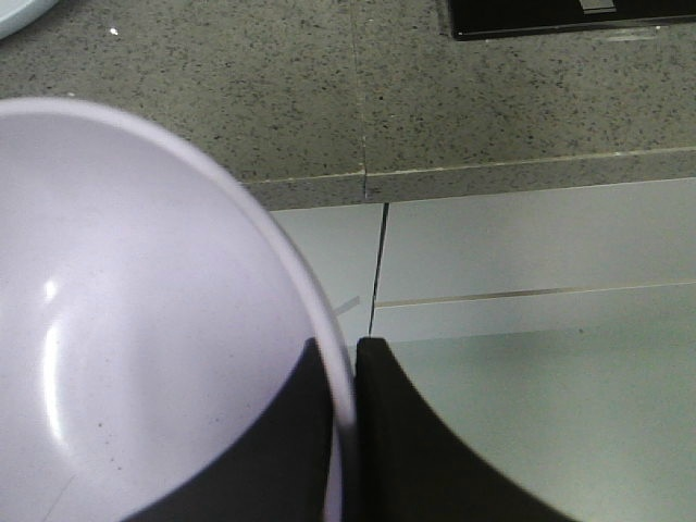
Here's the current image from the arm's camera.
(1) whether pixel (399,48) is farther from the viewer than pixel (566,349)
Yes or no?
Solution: No.
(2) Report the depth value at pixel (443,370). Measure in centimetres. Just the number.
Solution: 103.3
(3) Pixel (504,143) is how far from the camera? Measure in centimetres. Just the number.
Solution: 31.3
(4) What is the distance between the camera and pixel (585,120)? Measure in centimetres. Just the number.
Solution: 31.7
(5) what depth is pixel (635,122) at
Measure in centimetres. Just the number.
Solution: 31.6
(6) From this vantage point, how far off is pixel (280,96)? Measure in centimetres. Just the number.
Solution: 32.1
